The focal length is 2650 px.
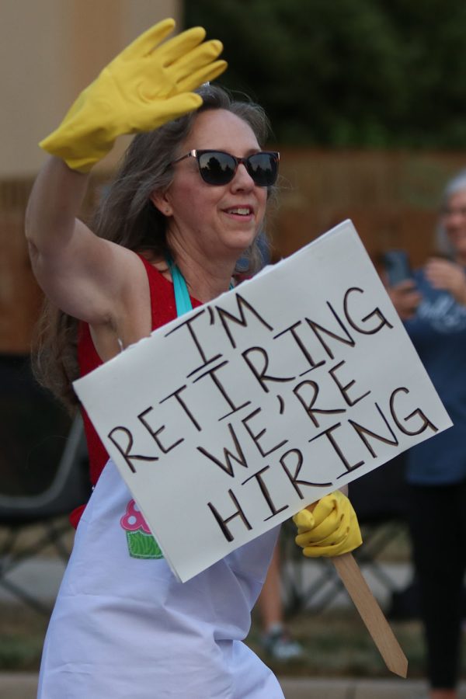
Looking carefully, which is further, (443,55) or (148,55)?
(443,55)

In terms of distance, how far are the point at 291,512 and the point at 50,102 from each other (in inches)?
398

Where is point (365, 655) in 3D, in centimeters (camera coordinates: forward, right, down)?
(1092, 55, 126)

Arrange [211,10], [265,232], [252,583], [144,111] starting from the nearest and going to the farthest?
[144,111] → [252,583] → [265,232] → [211,10]

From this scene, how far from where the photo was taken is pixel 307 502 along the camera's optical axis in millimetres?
4999

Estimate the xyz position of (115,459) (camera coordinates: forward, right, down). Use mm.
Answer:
(4693, -209, 195)

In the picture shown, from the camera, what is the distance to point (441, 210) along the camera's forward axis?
33.2 ft

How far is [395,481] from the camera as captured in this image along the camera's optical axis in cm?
1121

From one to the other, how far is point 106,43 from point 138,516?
33.1ft

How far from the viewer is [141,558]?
498 centimetres

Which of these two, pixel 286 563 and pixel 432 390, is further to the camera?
pixel 286 563

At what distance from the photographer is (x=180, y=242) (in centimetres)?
532

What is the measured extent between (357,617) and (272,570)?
1389 mm

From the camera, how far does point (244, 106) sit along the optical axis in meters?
5.58

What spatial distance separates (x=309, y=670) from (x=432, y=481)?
160cm

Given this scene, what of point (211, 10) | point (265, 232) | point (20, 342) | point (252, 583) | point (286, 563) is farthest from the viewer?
point (211, 10)

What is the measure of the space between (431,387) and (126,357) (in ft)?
2.34

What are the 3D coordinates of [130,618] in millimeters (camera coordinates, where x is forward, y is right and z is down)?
(4942, -191, 502)

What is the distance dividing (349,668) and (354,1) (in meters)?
25.6

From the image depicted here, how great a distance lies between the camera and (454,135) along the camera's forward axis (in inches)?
1497

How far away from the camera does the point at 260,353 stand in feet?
16.1

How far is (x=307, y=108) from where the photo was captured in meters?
37.5
